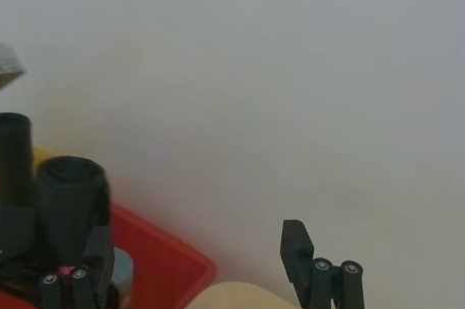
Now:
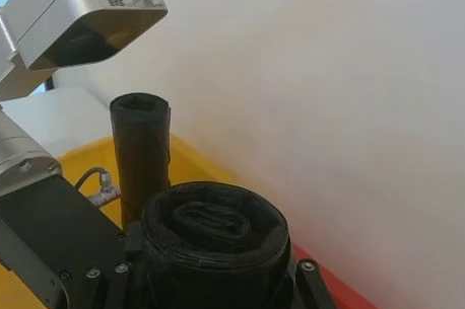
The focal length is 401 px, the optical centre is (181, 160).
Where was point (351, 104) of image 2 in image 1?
[154, 113]
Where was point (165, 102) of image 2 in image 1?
[27, 118]
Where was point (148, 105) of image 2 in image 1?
[14, 121]
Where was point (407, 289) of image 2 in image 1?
[200, 227]
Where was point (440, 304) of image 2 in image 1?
[216, 231]
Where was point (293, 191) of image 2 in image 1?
[127, 176]
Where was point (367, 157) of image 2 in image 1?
[166, 146]
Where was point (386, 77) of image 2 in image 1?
[169, 95]
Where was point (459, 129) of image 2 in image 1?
[207, 124]
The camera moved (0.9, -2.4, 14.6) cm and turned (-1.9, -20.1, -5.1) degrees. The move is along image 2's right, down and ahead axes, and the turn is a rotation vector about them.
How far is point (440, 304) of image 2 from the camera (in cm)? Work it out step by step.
In image 1: (216, 231)
Lens distortion: small
Without the rotation = (216, 231) rotated by (1.9, 20.1, 5.1) degrees = (361, 233)
Shift in x = 361 − 440 = -79 px
Pixels from centre = 361 − 181 = 180 px
Depth = (focal length × move right − pixels from centre × move ahead) ÷ shift = (401 × 0.9 − 180 × 14.6) ÷ (-79) = (360.9 − 2628) ÷ (-79) = -2267.1 ÷ (-79) = 28.7 cm
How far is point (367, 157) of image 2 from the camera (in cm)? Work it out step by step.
In image 1: (166, 146)
Lens distortion: small
Without the rotation = (166, 146) rotated by (1.9, 20.1, 5.1) degrees = (313, 137)
Shift in x = 313 − 367 = -54 px
Pixels from centre = 313 − 181 = 132 px
Depth = (focal length × move right − pixels from centre × move ahead) ÷ shift = (401 × 0.9 − 132 × 14.6) ÷ (-54) = (360.9 − 1927.2) ÷ (-54) = -1566.3 ÷ (-54) = 29.0 cm
